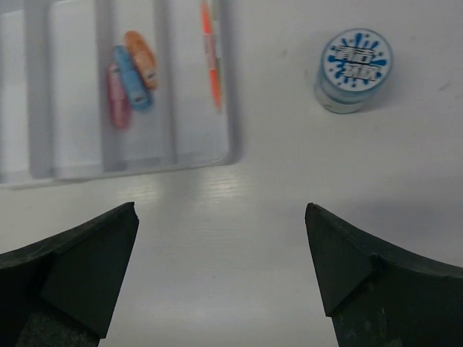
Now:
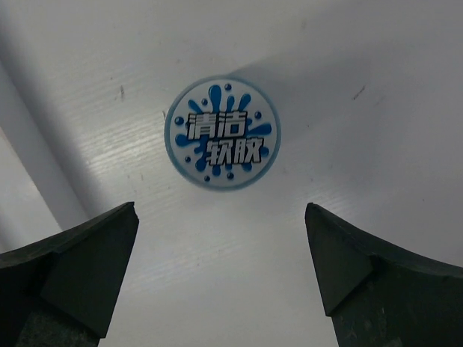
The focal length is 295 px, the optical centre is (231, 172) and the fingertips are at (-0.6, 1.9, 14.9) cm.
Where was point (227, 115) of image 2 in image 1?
[362, 50]
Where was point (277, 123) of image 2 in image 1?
[391, 61]
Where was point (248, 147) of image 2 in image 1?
[369, 71]
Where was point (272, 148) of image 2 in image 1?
[385, 73]
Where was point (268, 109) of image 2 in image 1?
[387, 52]
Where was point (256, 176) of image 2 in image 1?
[370, 89]
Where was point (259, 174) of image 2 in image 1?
[372, 88]
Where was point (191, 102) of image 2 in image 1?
[343, 39]
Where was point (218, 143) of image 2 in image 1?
[351, 64]
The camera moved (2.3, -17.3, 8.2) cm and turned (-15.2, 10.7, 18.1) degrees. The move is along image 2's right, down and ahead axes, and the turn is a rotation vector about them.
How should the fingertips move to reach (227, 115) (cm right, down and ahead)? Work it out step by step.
Same point in image 1: (362, 50)
Lens distortion: small
With the camera's turn undone = (362, 50) rotated by (15.2, -10.7, -18.1) degrees = (256, -77)
Disparity in y = -77 - 115 = -192 px
Pixels from centre = -77 - 172 = -249 px
Depth = (focal length * move down - pixels from centre * move ahead) / disparity = (295 * (-17.3) - (-249) * 8.2) / (-192) = (-5103.5 - (-2041.8)) / (-192) = -3061.7 / (-192) = 15.9 cm
Right of the camera = (x - centre x) * depth / focal length = (227 - 231) * 15.9 / 295 = -0.2 cm
Down from the camera = (y - centre y) * depth / focal length = (115 - 172) * 15.9 / 295 = -3.1 cm
Offset = (right, down, depth) - fingertips = (-0.2, -3.1, 15.9) - (-0.6, 1.9, 14.9) = (0.4, -5.0, 1.0) cm
Between the fingers? no
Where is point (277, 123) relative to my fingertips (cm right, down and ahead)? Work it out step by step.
Same point in image 1: (391, 61)
Lens distortion: small
With the camera's turn undone = (391, 61) rotated by (15.2, -10.7, -18.1) degrees = (289, -70)
Disparity in y = -70 - 123 = -193 px
Pixels from centre = -70 - 172 = -242 px
Depth = (focal length * move down - pixels from centre * move ahead) / disparity = (295 * (-17.3) - (-242) * 8.2) / (-193) = (-5103.5 - (-1984.4)) / (-193) = -3119.1 / (-193) = 16.2 cm
Right of the camera = (x - centre x) * depth / focal length = (277 - 231) * 16.2 / 295 = 2.5 cm
Down from the camera = (y - centre y) * depth / focal length = (123 - 172) * 16.2 / 295 = -2.7 cm
Offset = (right, down, depth) - fingertips = (2.5, -2.7, 16.2) - (-0.6, 1.9, 14.9) = (3.1, -4.6, 1.3) cm
Between the fingers? no
